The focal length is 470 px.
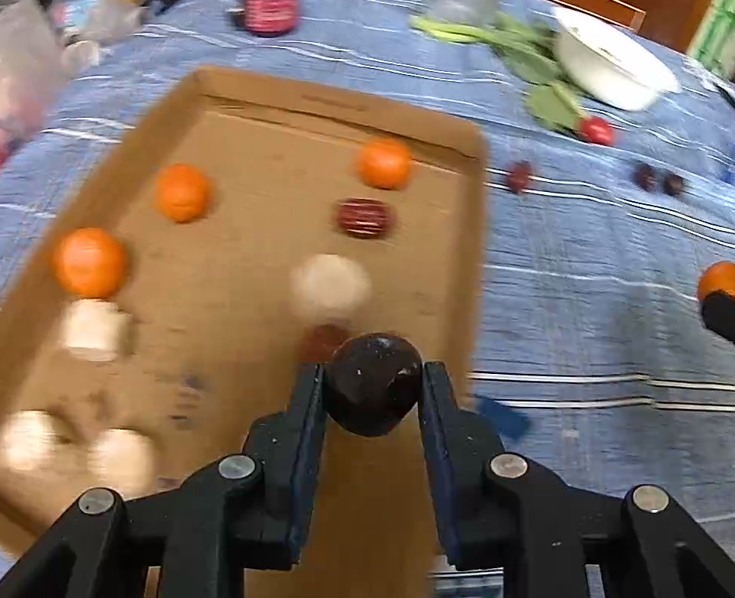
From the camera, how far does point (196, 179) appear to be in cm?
23.7

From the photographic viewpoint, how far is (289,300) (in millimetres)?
234

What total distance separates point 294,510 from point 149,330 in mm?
170

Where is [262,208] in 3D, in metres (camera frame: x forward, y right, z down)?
(0.264, -0.061, -0.052)

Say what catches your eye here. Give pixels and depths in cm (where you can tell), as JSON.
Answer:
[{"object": "dark round fruit", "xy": [373, 394], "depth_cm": 11.5}, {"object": "cardboard tray", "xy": [456, 274]}]

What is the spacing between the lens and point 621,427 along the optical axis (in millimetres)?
221

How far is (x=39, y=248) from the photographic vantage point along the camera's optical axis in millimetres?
189

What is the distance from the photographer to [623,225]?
0.995ft

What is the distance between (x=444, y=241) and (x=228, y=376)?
0.471ft

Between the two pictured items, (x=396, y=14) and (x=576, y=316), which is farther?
(x=396, y=14)

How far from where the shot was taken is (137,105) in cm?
29.4

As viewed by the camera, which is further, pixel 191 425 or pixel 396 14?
pixel 396 14

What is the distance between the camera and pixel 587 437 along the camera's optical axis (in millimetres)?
217

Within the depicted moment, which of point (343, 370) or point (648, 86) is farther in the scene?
point (648, 86)

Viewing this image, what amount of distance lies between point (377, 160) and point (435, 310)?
0.315 ft

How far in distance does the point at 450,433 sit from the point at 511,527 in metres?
0.03

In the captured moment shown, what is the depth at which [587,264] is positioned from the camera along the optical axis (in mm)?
280

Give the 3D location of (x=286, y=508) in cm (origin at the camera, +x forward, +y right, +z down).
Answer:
(7.2, -1.3, 3.5)
